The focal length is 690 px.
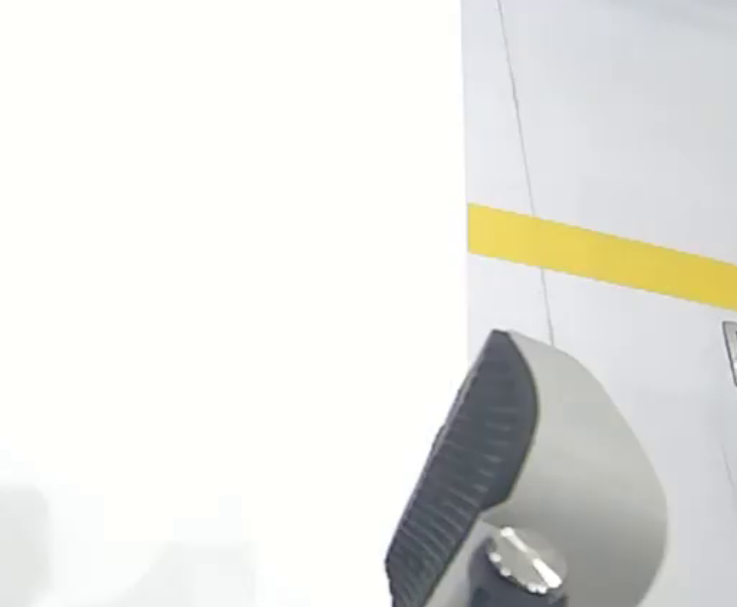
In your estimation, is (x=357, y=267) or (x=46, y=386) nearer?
(x=46, y=386)

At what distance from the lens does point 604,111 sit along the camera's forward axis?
59.65 inches

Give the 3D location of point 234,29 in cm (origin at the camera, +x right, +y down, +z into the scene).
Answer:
(-6.3, -13.0, 33.2)

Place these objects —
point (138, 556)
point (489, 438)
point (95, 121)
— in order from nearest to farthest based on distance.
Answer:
point (489, 438)
point (138, 556)
point (95, 121)

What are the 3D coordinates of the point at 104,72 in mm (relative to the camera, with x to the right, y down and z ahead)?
(-115, -101, 290)

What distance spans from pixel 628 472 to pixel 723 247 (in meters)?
1.483

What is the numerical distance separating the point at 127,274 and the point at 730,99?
172.5 centimetres

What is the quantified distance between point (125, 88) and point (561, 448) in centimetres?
26.2

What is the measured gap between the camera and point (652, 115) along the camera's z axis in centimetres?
156.7

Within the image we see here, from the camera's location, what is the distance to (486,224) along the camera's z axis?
123.9 cm

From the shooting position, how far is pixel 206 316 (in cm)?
25.9

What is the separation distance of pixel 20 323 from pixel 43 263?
26 millimetres

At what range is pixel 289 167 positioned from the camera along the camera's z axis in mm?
306

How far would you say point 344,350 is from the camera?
27.6 centimetres

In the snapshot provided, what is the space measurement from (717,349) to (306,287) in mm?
1170

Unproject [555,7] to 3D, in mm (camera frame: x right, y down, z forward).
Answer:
(388, -621, 1634)

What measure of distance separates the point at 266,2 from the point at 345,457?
0.229 metres

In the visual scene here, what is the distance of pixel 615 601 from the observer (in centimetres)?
8.9

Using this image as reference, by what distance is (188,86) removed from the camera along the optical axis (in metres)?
0.305

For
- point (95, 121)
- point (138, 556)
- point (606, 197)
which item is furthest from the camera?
point (606, 197)

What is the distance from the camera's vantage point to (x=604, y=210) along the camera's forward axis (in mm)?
1369

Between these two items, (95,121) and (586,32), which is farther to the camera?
(586,32)

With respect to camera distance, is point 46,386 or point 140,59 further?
point 140,59
